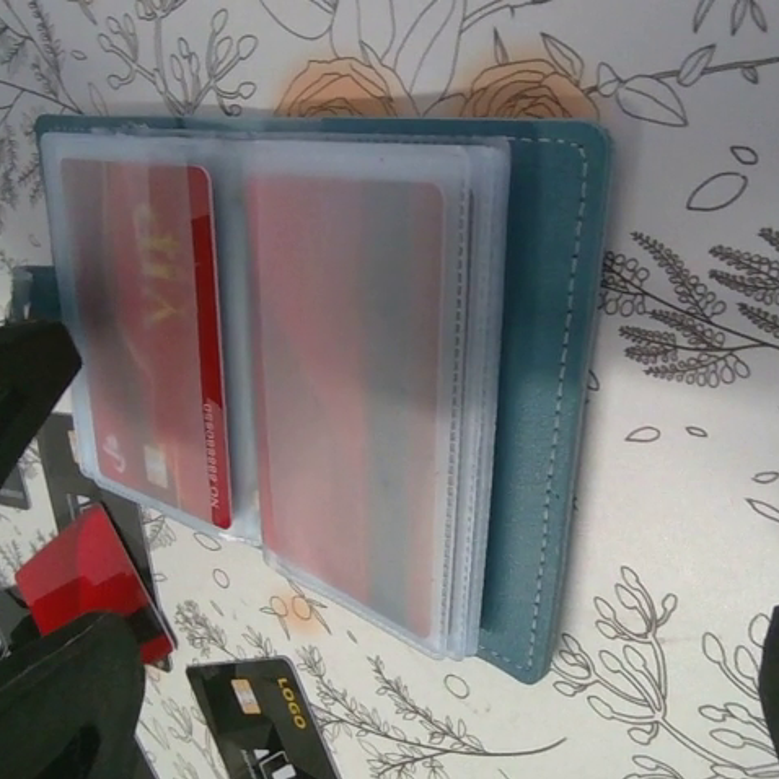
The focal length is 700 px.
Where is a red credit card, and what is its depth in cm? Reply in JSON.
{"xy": [136, 202], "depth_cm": 15.9}
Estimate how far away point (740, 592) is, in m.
0.117
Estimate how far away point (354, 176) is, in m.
0.122
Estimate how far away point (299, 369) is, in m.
0.141
